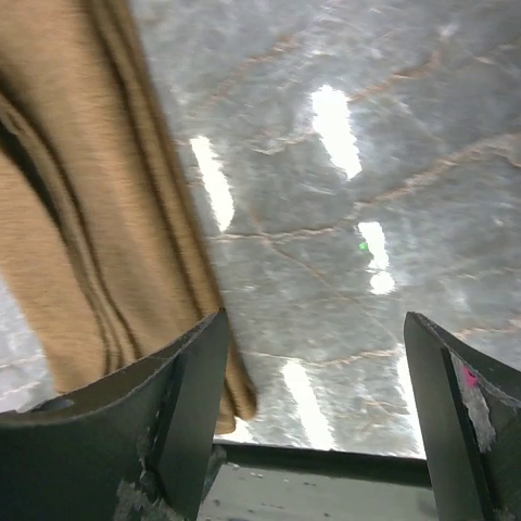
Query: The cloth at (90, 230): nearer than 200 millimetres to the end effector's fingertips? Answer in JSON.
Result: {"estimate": true}
